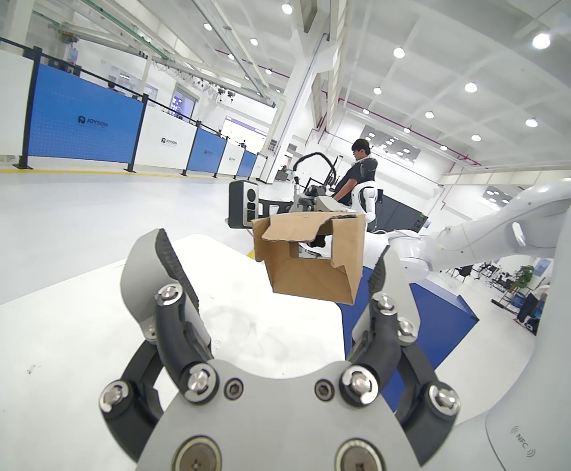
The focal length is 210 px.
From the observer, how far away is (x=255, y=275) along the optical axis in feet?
2.315

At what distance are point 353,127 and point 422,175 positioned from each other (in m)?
2.697

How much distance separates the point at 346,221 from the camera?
16.0 centimetres

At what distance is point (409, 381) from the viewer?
73 mm

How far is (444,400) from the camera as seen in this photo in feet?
0.204

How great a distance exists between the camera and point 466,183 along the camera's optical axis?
613.8 cm

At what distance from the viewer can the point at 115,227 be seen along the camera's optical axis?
183.4 cm

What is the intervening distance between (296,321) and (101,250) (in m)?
1.647

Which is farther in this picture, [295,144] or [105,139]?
[295,144]

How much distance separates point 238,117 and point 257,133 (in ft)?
2.601

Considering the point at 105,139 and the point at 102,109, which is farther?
the point at 105,139

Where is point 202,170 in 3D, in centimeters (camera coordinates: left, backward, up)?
(174.1, -487.2, 164.2)

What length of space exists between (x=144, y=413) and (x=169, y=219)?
2674mm

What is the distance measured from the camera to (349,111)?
6.797 m

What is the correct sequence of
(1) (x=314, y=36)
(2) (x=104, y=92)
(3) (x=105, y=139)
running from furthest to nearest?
(1) (x=314, y=36), (3) (x=105, y=139), (2) (x=104, y=92)

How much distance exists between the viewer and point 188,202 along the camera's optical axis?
10.403 feet

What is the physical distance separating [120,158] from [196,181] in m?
1.614

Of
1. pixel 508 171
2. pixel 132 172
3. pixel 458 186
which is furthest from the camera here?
pixel 458 186

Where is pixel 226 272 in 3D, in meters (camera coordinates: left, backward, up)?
(0.157, -0.655, -0.095)

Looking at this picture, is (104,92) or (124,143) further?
(124,143)

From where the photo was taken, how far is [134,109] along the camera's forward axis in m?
2.852

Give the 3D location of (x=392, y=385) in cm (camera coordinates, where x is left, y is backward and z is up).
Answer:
(-59.7, -106.9, -74.7)

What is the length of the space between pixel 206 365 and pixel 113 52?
7024mm
